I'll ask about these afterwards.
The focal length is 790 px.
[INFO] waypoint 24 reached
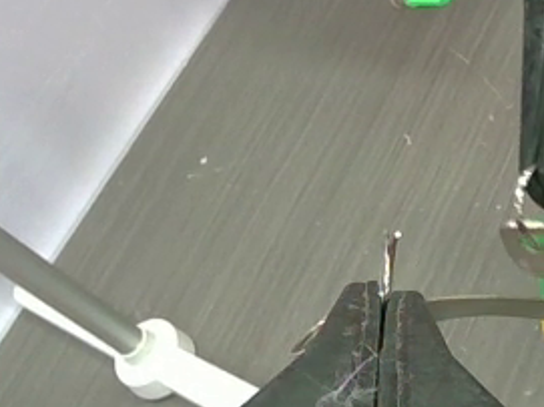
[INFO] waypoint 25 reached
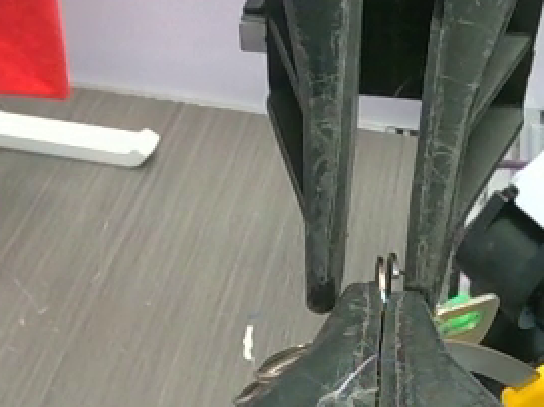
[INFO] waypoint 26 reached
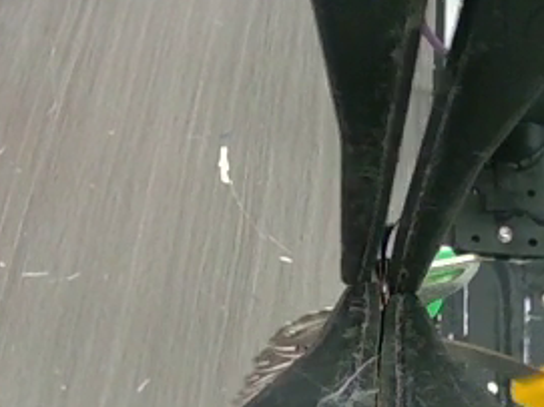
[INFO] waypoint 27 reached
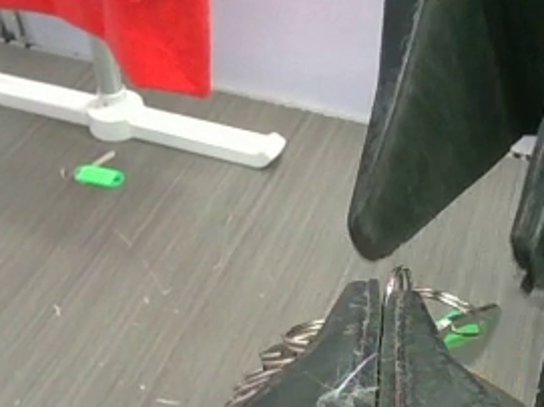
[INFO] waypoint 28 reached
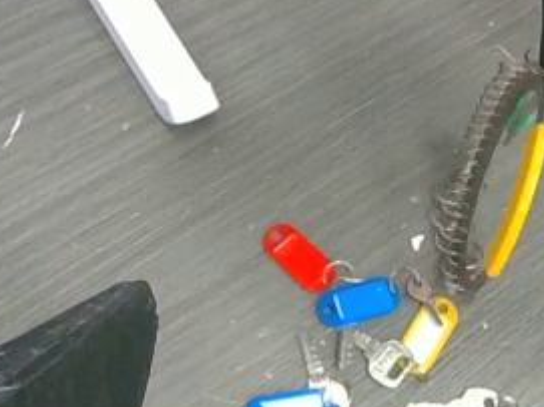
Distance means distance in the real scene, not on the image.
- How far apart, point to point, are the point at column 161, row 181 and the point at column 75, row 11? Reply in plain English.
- 12.6 centimeters or so.
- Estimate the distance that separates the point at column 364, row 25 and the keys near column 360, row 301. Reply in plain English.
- I'd say 18.9 centimeters.
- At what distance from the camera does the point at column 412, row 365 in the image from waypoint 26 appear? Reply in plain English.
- Depth: 10.1 centimeters.
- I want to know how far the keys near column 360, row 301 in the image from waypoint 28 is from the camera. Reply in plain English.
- Around 43.7 centimeters.
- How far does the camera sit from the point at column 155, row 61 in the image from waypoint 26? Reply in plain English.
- I'd say 64.6 centimeters.
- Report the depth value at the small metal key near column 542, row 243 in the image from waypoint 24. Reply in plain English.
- Roughly 14.8 centimeters.
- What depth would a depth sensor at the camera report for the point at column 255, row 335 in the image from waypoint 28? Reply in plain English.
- About 43.5 centimeters from the camera.
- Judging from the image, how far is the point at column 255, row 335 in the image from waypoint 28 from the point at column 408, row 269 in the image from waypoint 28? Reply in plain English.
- Estimated: 9.5 centimeters.
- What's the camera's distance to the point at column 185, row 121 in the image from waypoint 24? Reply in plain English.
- That's 80.1 centimeters.
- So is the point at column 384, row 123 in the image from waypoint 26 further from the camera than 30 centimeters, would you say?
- No.
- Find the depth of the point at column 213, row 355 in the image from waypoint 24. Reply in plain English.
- Close to 62.4 centimeters.
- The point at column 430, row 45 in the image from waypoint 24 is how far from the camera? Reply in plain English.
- I'd estimate 69.0 centimeters.
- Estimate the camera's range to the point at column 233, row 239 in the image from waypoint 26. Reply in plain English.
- Roughly 56.0 centimeters.
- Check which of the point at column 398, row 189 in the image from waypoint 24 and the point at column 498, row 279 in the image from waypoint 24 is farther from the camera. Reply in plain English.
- The point at column 398, row 189 in the image from waypoint 24 lies farther out.
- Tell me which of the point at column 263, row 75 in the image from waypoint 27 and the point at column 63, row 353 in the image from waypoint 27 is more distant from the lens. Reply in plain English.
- The point at column 263, row 75 in the image from waypoint 27 is more distant.
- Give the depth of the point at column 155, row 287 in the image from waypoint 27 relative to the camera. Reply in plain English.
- Looks like 69.0 centimeters.
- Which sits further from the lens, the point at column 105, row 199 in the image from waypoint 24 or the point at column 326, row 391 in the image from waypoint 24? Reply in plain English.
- Probably the point at column 105, row 199 in the image from waypoint 24.
